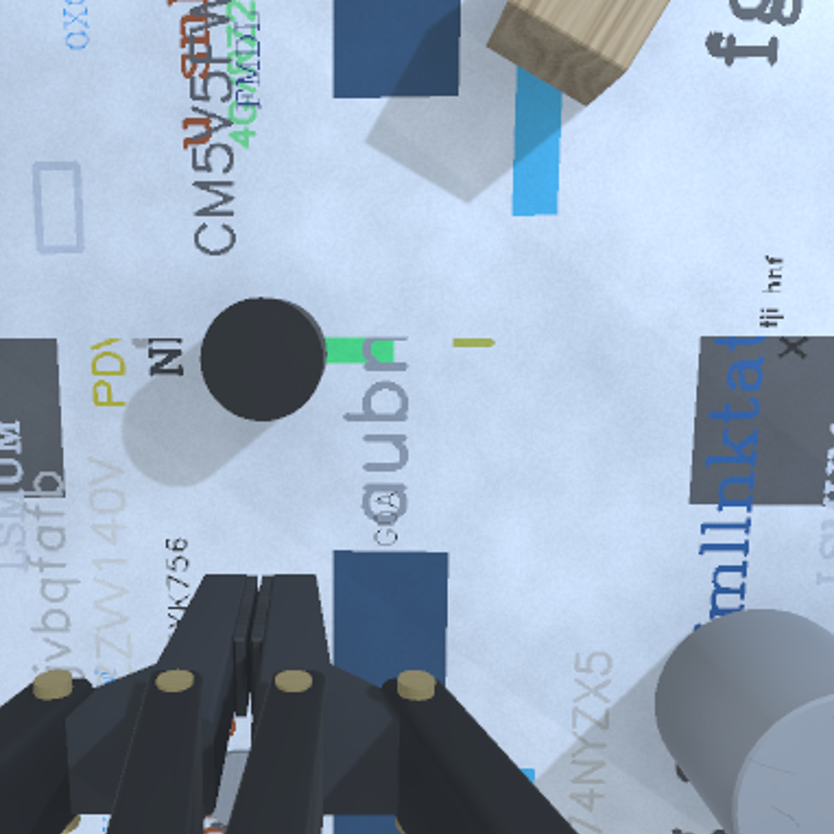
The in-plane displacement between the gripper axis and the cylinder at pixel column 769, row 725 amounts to 10 cm to the right and 3 cm down.
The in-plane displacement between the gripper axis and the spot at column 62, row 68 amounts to 5 cm to the left and 11 cm up.
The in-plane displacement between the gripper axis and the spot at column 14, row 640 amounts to 7 cm to the left and 4 cm down.
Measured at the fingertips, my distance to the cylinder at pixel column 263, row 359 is 6 cm.
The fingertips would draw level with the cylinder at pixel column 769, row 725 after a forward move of 1 cm.
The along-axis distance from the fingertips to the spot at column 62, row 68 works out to 6 cm.
